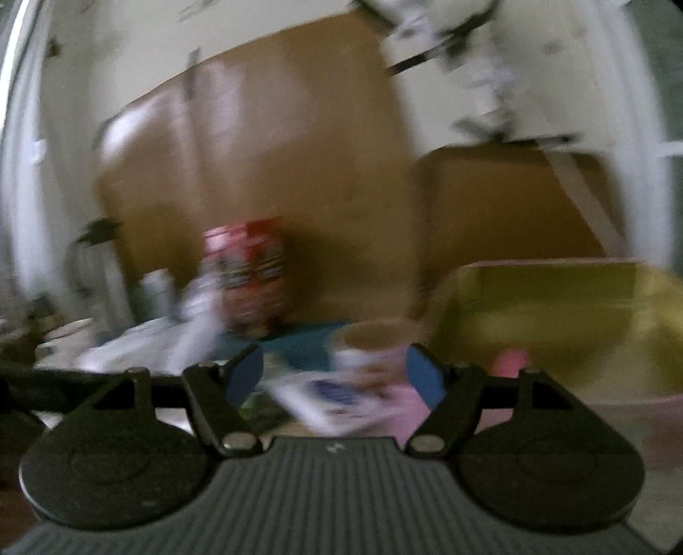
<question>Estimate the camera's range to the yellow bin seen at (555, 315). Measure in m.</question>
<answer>approximately 0.34m</answer>
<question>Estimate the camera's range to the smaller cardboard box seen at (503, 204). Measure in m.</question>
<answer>approximately 0.41m</answer>
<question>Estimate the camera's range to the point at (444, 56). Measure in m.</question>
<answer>approximately 0.40m</answer>
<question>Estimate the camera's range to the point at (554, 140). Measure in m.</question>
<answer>approximately 0.39m</answer>
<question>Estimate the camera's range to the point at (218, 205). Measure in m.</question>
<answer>approximately 0.58m</answer>
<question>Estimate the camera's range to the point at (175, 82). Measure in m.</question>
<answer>approximately 0.53m</answer>
